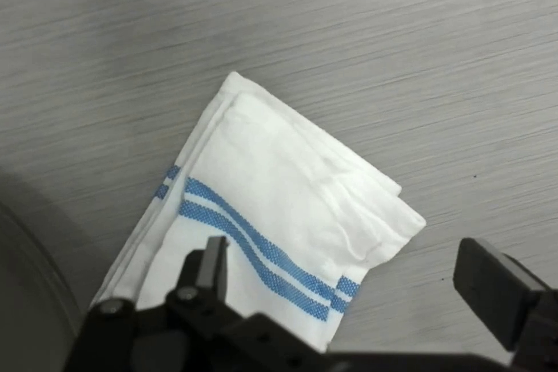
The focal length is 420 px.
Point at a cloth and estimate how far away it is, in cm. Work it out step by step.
Pixel: (269, 186)
Endpoints: (162, 183), (345, 308)
Apparent span = sqrt((345 - 162)^2 + (308 - 183)^2) = 222 px
Physical span ≈ 14.6 cm
Distance from the camera = focal length * physical span / apparent span = 420 * 14.6 / 222 = 27.6 cm
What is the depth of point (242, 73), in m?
0.252
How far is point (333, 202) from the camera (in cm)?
26.1
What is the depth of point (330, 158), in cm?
25.8
